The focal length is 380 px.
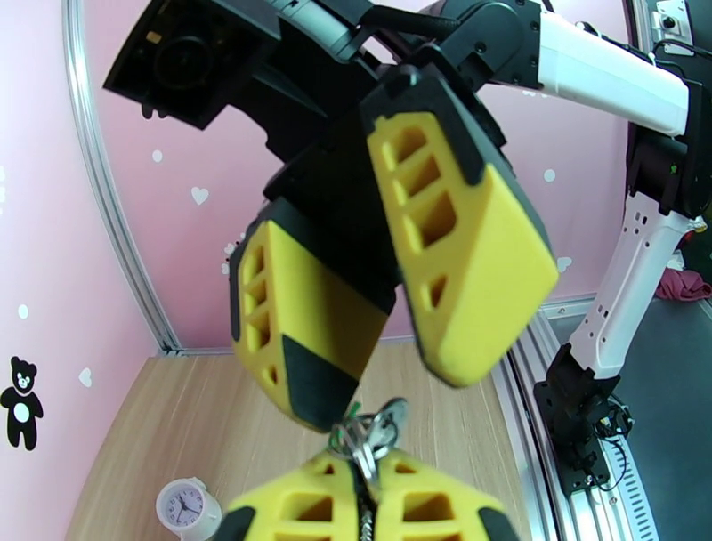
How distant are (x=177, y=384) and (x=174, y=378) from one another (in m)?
0.03

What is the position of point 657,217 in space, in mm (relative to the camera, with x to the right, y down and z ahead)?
(268, -56, 254)

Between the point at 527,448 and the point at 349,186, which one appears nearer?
the point at 349,186

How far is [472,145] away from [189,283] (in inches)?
29.89

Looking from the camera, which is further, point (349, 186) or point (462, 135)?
point (349, 186)

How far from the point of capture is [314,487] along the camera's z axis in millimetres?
69

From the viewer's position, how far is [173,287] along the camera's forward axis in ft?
2.39

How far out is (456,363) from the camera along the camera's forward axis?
0.206 feet

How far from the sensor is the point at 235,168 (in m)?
0.60

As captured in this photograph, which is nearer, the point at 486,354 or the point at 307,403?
the point at 486,354

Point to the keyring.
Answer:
[370,433]

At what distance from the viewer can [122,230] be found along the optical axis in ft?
2.11

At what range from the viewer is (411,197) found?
8.4cm

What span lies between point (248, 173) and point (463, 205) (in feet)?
1.96

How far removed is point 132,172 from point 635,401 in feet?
3.20

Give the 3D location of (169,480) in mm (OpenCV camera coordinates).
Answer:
(-301, 311, 444)

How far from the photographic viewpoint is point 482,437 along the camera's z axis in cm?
46.1

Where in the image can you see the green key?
[351, 412]

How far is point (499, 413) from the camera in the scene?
0.49 m
